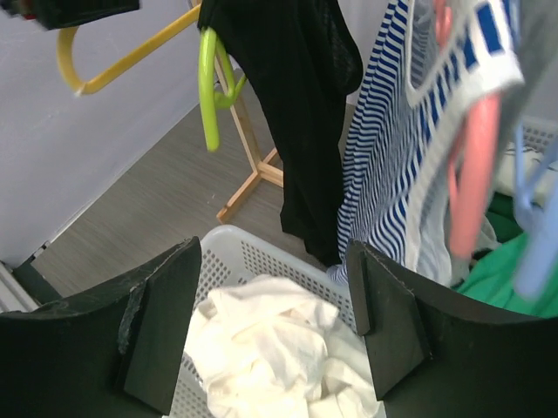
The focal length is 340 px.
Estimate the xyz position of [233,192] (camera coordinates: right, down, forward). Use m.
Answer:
(-0.099, -0.035, 0.723)

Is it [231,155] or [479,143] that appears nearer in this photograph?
[479,143]

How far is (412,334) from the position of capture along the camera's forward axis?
0.081 m

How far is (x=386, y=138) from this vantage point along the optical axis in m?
0.329

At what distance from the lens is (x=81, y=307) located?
0.073 metres

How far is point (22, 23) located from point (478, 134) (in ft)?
2.489

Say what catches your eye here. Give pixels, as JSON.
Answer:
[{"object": "pink hanger", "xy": [475, 173]}, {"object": "lime hanger", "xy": [207, 95]}]

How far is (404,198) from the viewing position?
229 mm

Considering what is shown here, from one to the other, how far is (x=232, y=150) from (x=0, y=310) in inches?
22.09

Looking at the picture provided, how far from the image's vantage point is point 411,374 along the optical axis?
82 mm

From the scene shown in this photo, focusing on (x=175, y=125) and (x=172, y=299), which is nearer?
(x=172, y=299)

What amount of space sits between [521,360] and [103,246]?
0.772 meters

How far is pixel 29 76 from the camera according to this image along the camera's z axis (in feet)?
2.071

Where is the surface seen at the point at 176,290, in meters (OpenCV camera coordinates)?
(-0.036, 0.029, 0.120)

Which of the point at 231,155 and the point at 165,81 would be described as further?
the point at 165,81

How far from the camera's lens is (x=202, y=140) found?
0.827 metres

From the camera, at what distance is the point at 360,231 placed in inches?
16.64

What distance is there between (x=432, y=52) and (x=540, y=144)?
0.463 metres
